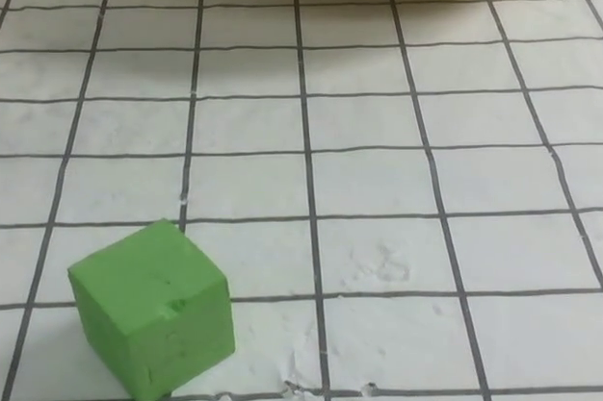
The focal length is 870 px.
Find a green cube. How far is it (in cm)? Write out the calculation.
Location: (152, 306)
Edges: (114, 243), (199, 375)
Size in the image = √((199 - 114)² + (375 - 243)²) = 157 px
True size ≈ 4.8 cm
Distance from the camera = focal length × true size / size in the image = 870 × 4.8 / 157 = 26.6 cm
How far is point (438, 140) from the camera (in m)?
0.356
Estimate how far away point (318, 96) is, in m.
0.380
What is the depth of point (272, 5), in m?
0.437
